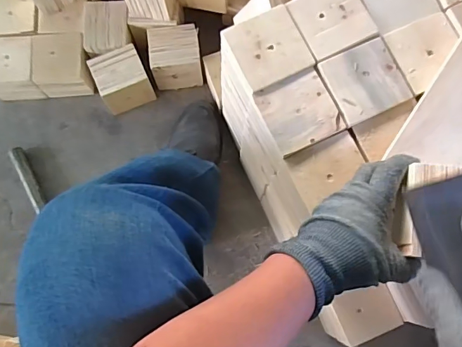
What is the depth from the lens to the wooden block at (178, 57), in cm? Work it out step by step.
Edges: (171, 26), (178, 89)
Actual span across the view: about 12.4 cm
Apparent span = sqrt((178 - 171)^2 + (89 - 26)^2) = 63 px
Focal length: about 420 px
Depth = focal length * actual span / apparent span = 420 * 12.4 / 63 = 82.7 cm
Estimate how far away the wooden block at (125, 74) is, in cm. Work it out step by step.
Edges: (110, 51), (134, 108)
Actual span across the view: about 11.9 cm
Apparent span = sqrt((134 - 110)^2 + (108 - 51)^2) = 62 px
Depth = focal length * actual span / apparent span = 420 * 11.9 / 62 = 80.6 cm
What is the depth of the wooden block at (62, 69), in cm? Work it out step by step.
Edges: (63, 32), (63, 98)
Actual span across the view: about 12.7 cm
Apparent span = 98 - 32 = 66 px
Depth = focal length * actual span / apparent span = 420 * 12.7 / 66 = 80.8 cm
